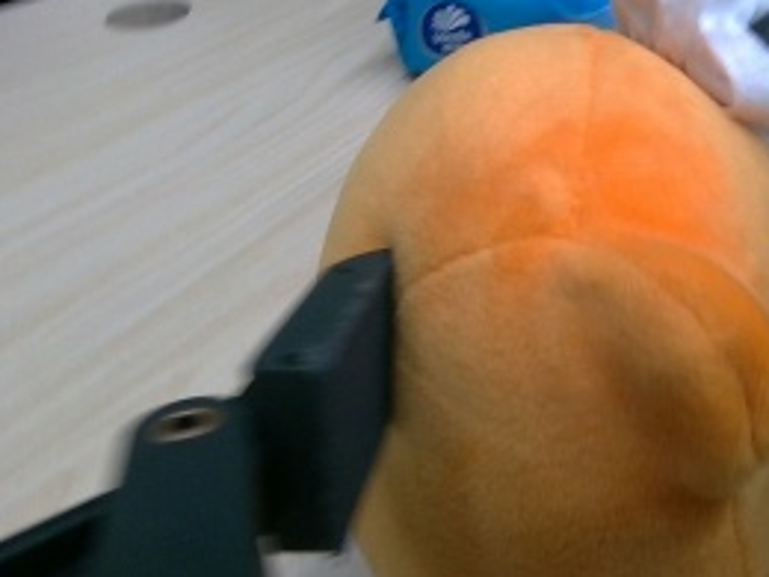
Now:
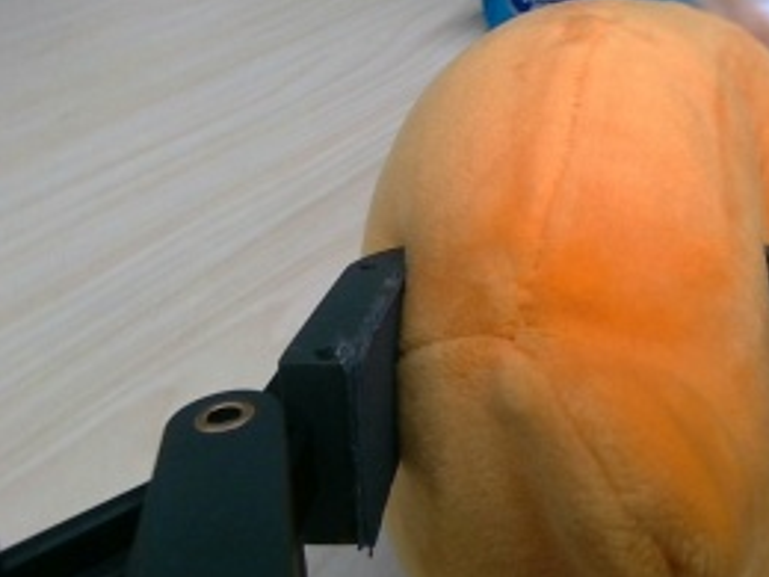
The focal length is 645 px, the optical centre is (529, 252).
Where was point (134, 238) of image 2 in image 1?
[36, 312]
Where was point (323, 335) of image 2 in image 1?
on the gripper
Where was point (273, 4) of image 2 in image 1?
[187, 53]
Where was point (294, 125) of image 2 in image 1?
[206, 181]
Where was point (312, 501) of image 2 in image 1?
on the gripper
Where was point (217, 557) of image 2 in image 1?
on the gripper
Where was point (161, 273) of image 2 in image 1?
[63, 348]
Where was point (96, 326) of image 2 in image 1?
out of view
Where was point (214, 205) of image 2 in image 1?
[121, 272]
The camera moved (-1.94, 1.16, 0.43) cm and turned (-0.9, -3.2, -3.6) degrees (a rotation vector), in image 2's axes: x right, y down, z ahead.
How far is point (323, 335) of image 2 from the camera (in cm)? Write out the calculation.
Match in image 1: it moves with the camera, so can't triangulate
Depth by eye ~ 7.2 cm
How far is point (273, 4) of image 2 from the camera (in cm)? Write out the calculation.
Match in image 1: (187, 53)
Lens distortion: small
With the camera's turn undone = (187, 53) rotated by (0.9, 3.2, 3.6) degrees = (243, 28)
Shift in x = 243 - 273 = -30 px
Pixels from centre = 243 - 529 = -286 px
Depth = (focal length * move right - pixels from centre * move ahead) / shift = (645 * (-1.94) - (-286) * 0.43) / (-30) = (-1251.3 - (-122.98)) / (-30) = -1128.32 / (-30) = 37.6 cm
